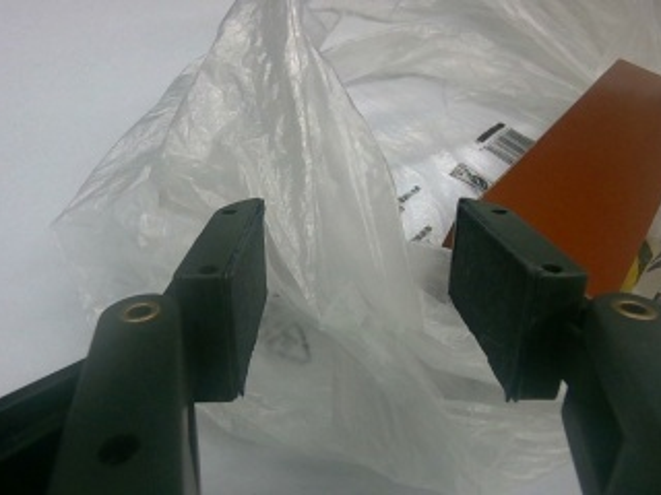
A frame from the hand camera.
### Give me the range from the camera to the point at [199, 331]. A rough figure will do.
roughly 8 centimeters

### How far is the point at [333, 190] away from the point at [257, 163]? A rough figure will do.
roughly 2 centimeters

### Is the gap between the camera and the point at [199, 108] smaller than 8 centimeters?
no

